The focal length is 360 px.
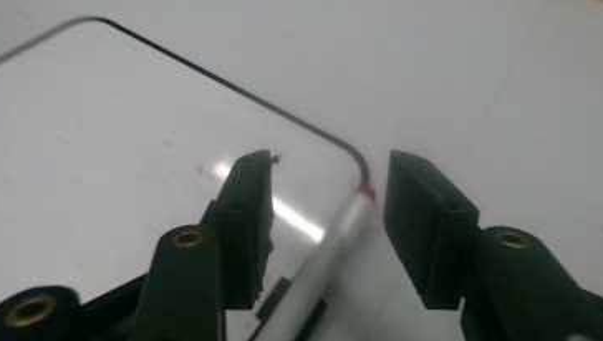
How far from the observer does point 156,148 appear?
6.38 inches

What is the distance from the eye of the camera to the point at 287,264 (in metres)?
0.133

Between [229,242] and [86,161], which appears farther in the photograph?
[86,161]

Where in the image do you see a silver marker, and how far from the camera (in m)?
[323,270], 0.131 m

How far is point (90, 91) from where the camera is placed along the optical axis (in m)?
0.182

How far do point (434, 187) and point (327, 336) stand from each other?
7.1 centimetres

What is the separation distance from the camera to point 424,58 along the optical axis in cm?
20.5

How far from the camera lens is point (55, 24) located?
0.718 ft

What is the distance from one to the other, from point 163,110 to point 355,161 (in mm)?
96

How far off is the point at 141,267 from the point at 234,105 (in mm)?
86

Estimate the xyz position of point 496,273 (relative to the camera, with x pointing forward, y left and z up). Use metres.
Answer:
(0.063, -0.034, -0.018)

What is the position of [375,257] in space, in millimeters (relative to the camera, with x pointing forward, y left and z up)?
(137, -28, -33)

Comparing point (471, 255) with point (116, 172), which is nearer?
point (471, 255)

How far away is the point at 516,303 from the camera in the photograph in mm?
56

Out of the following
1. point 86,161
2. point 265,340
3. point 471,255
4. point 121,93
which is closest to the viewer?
point 471,255

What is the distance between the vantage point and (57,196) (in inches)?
5.79

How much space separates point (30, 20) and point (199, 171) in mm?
167

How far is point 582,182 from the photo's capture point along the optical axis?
158 millimetres
